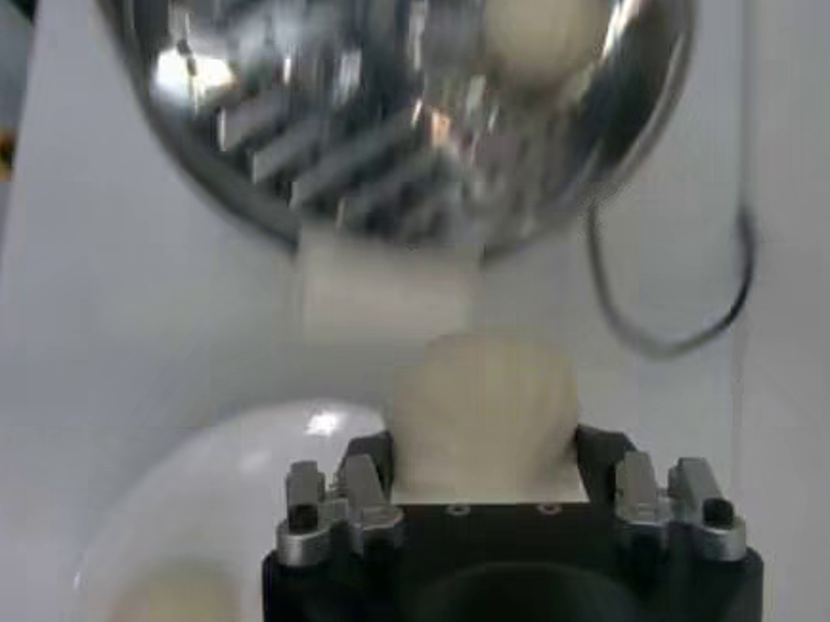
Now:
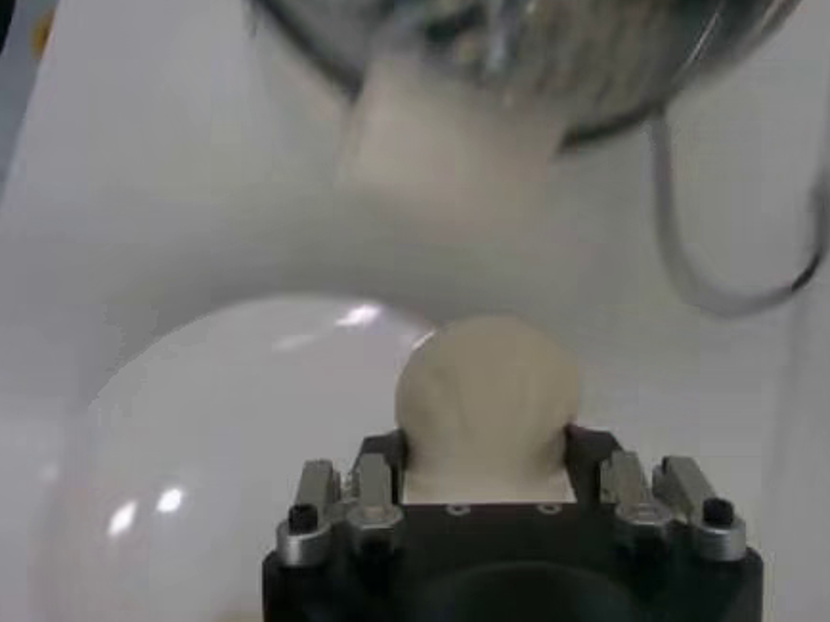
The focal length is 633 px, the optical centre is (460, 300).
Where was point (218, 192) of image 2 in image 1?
[186, 318]
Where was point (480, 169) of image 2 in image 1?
[410, 313]
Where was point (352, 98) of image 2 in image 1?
[292, 253]
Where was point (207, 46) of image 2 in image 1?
[157, 185]
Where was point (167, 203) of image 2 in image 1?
[139, 336]
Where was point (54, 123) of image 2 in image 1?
[24, 279]
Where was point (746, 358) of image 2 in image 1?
[693, 391]
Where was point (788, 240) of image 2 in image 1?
[717, 276]
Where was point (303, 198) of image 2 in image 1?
[264, 311]
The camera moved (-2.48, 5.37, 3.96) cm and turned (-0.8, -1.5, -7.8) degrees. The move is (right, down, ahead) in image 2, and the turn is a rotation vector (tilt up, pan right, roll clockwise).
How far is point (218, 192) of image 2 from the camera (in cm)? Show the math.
Same point in image 1: (186, 318)
Lens distortion: small
Without the rotation = (186, 318) rotated by (0.8, 1.5, 7.8) degrees = (206, 273)
Disparity in y = 273 - 192 = 81 px
Pixels from centre = 273 - 300 = -27 px
Depth = (focal length * move down - pixels from centre * move ahead) / disparity = (633 * 5.37 - (-27) * 3.96) / 81 = (3399.21 - (-106.92)) / 81 = 3506.13 / 81 = 43.3 cm
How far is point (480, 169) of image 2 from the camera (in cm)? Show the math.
Same point in image 1: (410, 313)
Lens distortion: small
Without the rotation = (410, 313) rotated by (0.8, 1.5, 7.8) degrees = (426, 298)
Disparity in y = 298 - 169 = 129 px
Pixels from centre = 298 - 300 = -2 px
Depth = (focal length * move down - pixels from centre * move ahead) / disparity = (633 * 5.37 - (-2) * 3.96) / 129 = (3399.21 - (-7.92)) / 129 = 3407.13 / 129 = 26.4 cm
